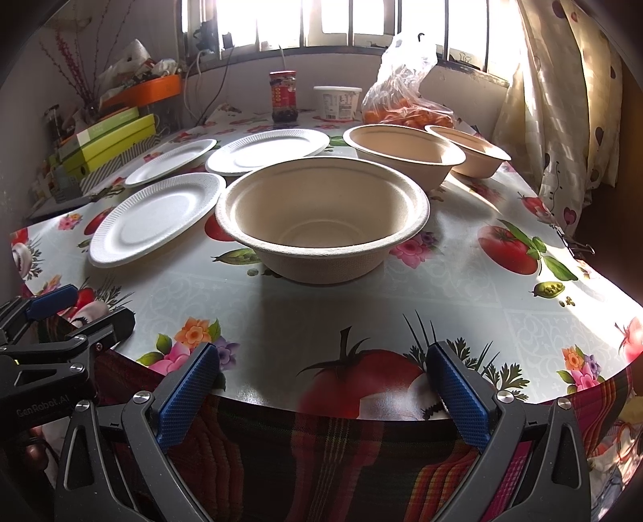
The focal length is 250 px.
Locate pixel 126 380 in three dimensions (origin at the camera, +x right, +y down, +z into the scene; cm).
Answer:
(-11.9, 6.6, 10.5)

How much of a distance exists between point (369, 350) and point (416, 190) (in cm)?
10.4

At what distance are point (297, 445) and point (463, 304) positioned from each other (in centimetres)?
12.5

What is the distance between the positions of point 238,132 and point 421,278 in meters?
0.518

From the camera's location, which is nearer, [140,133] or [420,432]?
[420,432]

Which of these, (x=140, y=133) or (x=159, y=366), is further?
(x=140, y=133)

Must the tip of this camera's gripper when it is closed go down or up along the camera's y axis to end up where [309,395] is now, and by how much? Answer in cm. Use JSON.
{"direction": "down", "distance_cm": 2.1}

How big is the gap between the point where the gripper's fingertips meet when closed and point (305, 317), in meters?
0.017

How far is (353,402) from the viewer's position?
3.99 inches

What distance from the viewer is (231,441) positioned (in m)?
0.090

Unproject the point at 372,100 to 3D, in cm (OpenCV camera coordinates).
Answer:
(10.7, -35.9, 42.0)

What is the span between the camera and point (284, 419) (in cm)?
9.7

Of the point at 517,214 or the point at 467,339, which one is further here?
the point at 517,214

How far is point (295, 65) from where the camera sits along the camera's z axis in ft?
1.754

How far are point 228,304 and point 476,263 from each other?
18.0 cm

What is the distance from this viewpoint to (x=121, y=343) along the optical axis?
118 mm

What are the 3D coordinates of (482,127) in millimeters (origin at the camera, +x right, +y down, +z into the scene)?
(505, -454, 549)

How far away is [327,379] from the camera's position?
11.0 cm

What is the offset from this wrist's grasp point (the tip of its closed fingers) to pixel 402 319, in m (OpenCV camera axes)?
(0.045, -0.010, 0.004)

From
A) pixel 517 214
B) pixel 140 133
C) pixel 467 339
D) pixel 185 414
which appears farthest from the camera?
pixel 140 133

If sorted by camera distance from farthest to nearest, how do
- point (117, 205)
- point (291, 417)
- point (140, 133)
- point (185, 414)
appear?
point (140, 133), point (117, 205), point (291, 417), point (185, 414)

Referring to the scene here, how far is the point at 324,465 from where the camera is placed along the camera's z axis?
8.5 cm

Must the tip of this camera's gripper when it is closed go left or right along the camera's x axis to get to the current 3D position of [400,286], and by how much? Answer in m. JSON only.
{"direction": "right", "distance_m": 0.049}

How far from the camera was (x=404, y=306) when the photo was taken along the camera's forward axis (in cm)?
13.9

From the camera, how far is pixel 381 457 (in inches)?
3.32

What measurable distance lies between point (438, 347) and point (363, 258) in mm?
56

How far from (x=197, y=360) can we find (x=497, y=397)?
0.118 meters
